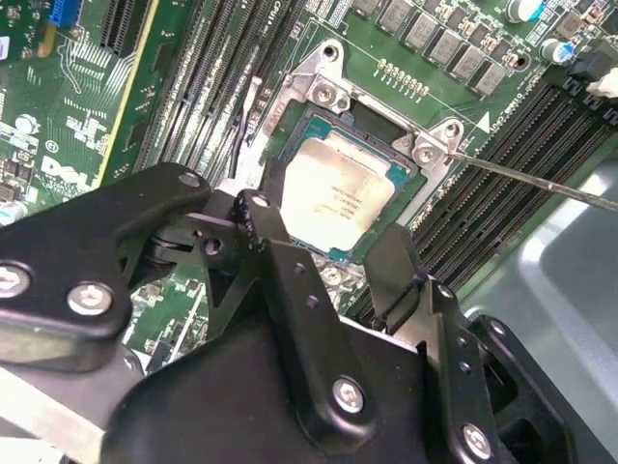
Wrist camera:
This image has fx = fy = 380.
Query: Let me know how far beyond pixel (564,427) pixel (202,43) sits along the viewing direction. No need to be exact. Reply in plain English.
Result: Pixel (202,43) is 5 cm farther back.
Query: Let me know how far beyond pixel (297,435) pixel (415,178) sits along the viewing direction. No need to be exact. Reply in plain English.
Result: Pixel (415,178) is 10 cm farther back.
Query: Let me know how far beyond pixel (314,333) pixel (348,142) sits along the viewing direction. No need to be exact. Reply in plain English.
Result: Pixel (348,142) is 8 cm farther back.
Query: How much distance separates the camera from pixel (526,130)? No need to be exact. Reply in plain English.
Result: Pixel (526,130) sits about 15 cm away.
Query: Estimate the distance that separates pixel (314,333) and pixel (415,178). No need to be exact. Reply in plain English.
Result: About 11 cm apart.
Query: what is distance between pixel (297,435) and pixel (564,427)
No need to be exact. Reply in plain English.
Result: Looks like 7 cm.
